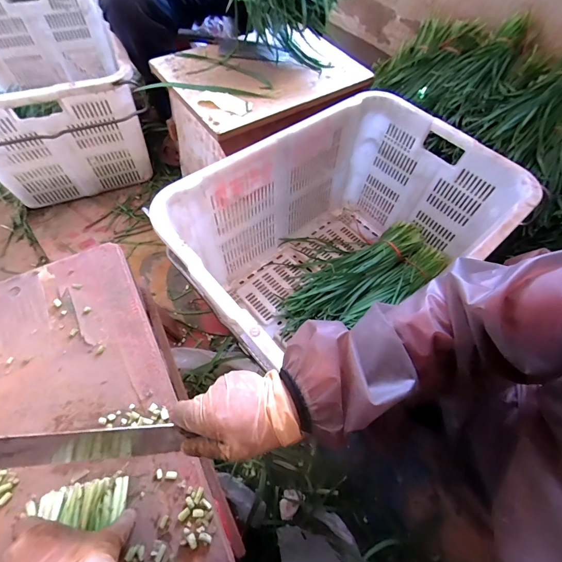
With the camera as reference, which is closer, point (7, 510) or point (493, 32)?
point (7, 510)

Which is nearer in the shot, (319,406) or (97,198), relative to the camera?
(319,406)

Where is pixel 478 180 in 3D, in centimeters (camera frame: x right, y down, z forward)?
(46.0, -23.5, 73.6)

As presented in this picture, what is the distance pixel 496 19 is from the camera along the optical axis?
1076mm

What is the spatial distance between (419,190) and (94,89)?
0.85 m

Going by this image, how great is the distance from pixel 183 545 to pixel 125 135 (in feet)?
3.09

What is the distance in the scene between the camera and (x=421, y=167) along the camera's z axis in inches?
32.42

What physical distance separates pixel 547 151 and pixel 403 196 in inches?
14.80

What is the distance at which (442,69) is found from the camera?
94.4 cm

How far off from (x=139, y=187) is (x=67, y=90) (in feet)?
1.12

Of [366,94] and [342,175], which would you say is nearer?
[366,94]

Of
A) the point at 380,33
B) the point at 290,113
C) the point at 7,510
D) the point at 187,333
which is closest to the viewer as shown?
the point at 7,510

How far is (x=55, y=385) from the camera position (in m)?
0.41

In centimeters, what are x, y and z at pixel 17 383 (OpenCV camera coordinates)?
(-34.7, 13.6, 41.3)

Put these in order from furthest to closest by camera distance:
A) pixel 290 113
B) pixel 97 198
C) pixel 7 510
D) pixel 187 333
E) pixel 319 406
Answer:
pixel 97 198, pixel 187 333, pixel 290 113, pixel 7 510, pixel 319 406

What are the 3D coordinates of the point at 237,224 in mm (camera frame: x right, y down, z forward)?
(-106, -139, 775)

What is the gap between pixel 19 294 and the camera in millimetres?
477

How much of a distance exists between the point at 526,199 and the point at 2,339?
3.046ft

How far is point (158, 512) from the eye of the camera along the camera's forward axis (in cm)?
35.6

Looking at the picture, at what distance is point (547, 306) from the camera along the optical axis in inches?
9.26

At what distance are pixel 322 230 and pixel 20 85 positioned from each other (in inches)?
47.85

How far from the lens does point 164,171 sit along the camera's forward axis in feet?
3.56

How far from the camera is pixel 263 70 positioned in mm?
766
